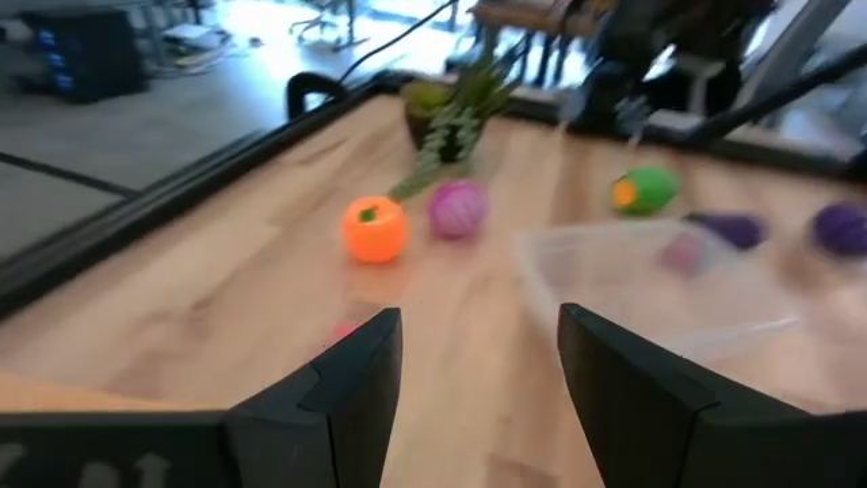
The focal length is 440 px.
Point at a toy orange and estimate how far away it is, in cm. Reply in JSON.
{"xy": [374, 218], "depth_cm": 34.4}
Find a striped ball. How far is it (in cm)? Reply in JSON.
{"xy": [458, 202], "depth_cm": 38.7}
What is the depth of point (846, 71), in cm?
55.3
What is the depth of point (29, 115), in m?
2.73
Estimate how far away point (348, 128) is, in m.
0.61
